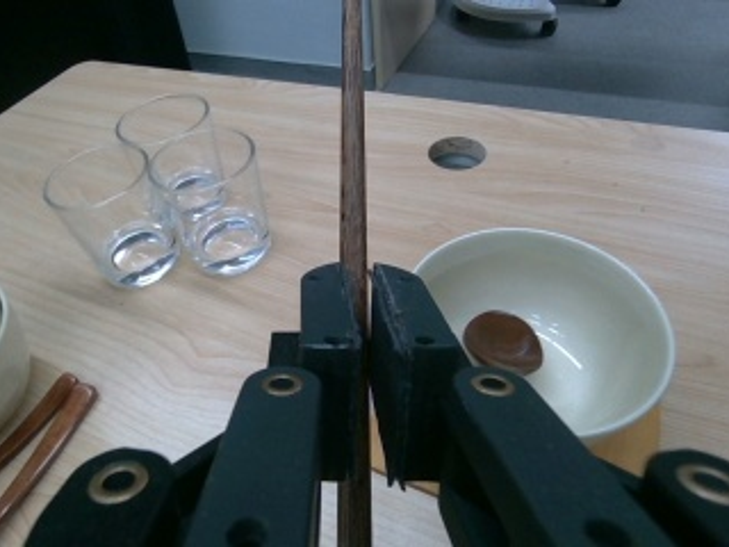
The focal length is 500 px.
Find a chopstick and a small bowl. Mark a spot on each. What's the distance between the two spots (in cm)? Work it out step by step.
Chopstick: pixel (80, 399), depth ≈ 30.8 cm
Small bowl: pixel (534, 274), depth ≈ 27.6 cm
Difference across the image ≈ 28.0 cm
Depth difference = 30.8 − 27.6 = 3.2 cm
Total distance = √(difference across the image² + depth difference²) = √(28.0² + 3.2²) = 28.2 cm
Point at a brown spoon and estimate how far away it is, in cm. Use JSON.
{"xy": [42, 415], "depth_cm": 30.6}
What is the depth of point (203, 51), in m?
1.883
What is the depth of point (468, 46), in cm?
177.5
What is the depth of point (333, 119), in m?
0.498
